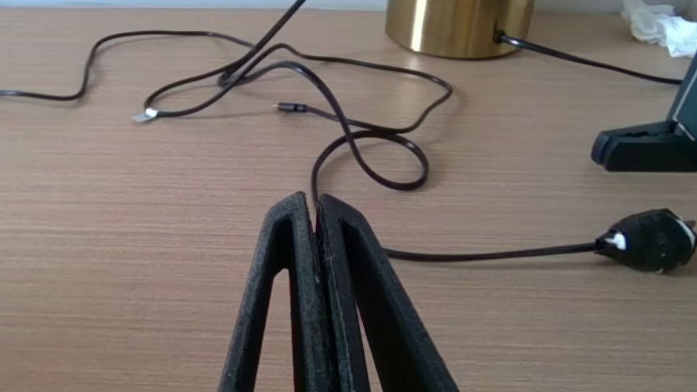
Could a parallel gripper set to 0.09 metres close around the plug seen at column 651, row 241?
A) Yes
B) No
A
